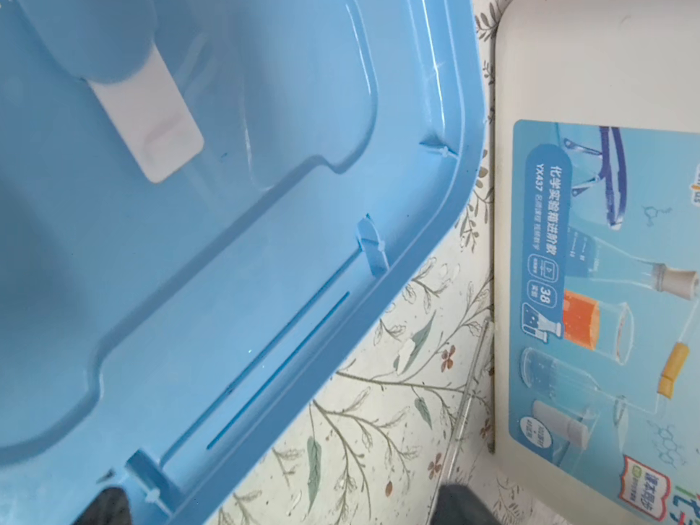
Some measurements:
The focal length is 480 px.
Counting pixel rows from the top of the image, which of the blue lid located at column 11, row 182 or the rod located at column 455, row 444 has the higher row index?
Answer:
The rod
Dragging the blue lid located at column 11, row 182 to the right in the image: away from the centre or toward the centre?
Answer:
Toward the centre
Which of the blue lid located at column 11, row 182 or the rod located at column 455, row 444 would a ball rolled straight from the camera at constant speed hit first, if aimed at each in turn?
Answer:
The blue lid
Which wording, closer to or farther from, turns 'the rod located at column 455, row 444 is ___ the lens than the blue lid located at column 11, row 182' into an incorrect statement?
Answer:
Closer to
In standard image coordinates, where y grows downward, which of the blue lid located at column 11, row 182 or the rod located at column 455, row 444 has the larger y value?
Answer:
The rod
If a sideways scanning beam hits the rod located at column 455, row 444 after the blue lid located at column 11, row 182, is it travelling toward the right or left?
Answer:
Right
